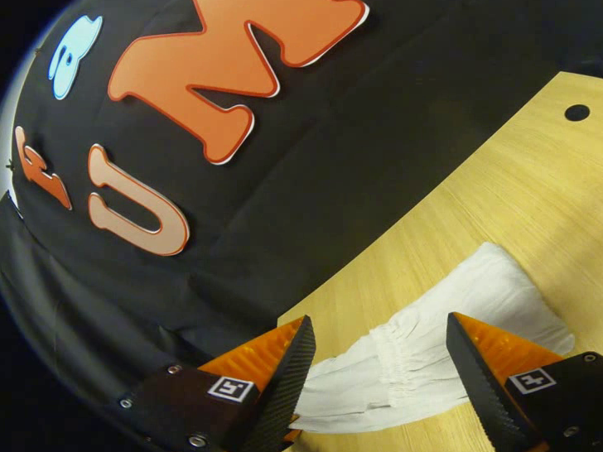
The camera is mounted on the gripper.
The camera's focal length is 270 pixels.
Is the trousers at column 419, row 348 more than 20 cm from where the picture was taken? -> yep
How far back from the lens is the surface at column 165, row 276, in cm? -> 68.8 cm
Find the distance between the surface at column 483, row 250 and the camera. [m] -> 0.333 m
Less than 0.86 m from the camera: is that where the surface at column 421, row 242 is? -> yep
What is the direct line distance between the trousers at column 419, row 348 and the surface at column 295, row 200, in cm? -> 37.3 cm
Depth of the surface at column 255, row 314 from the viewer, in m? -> 0.777 m
